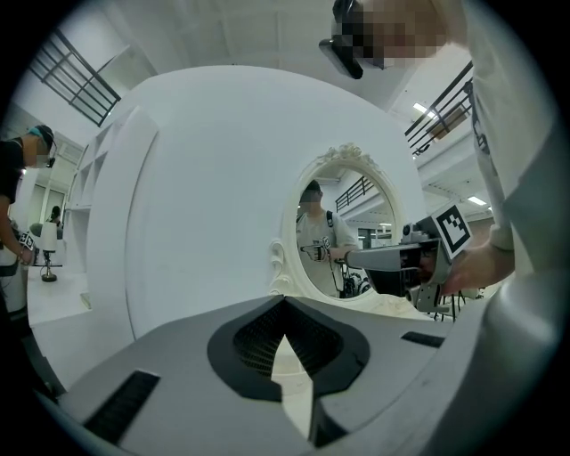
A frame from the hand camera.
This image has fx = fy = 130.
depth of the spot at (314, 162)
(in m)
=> 0.503 meters or so.
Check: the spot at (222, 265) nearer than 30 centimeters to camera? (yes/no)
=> no
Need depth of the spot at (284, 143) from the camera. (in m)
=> It's about 0.552 meters away.
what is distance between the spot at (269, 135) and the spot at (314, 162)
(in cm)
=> That's roughly 26.4 centimeters.
